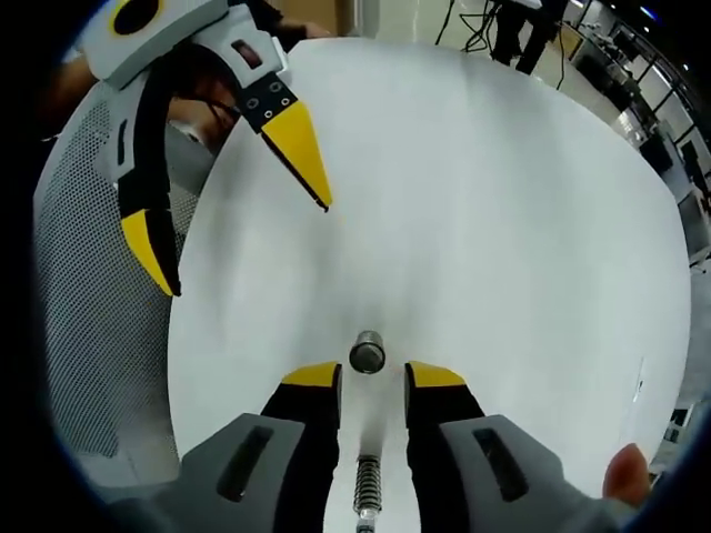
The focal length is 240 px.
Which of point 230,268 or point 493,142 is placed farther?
point 493,142

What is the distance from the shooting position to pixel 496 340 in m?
0.141

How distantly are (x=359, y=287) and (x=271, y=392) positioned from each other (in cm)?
9.6

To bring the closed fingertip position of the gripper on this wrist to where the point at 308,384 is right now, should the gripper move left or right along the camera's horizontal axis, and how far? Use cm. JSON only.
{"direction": "left", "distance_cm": 2.7}

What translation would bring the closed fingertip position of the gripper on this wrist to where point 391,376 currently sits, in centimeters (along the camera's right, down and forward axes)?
(1.3, 1.0, 1.2)

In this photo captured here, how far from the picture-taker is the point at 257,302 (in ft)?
0.493

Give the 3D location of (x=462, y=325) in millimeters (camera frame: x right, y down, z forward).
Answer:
(65, 41, 144)

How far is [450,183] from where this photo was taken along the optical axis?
0.555 ft

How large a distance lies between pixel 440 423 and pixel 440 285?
0.328ft

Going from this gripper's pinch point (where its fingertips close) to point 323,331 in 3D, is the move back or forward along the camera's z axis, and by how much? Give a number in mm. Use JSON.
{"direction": "forward", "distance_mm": 20}

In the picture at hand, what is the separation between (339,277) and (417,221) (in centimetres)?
6.6

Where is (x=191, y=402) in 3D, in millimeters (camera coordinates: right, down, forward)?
(-144, 115, 130)

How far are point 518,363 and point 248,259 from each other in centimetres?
21.4

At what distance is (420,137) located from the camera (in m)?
0.181

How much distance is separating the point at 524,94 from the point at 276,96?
0.336 meters

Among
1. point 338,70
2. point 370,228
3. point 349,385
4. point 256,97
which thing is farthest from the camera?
point 338,70

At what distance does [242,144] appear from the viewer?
7.29 inches

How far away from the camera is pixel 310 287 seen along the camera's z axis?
152mm

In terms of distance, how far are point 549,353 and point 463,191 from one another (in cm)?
15.0

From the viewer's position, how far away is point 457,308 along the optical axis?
5.79 inches

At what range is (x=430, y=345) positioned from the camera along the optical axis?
142 mm

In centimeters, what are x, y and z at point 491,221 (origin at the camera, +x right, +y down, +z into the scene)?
(9.8, -3.3, 16.2)

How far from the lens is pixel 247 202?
16.9cm

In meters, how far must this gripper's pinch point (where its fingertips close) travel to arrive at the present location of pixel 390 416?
0.041

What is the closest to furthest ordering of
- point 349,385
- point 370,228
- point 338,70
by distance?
1. point 349,385
2. point 370,228
3. point 338,70

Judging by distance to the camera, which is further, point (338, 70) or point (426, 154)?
point (338, 70)

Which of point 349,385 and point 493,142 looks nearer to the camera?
point 349,385
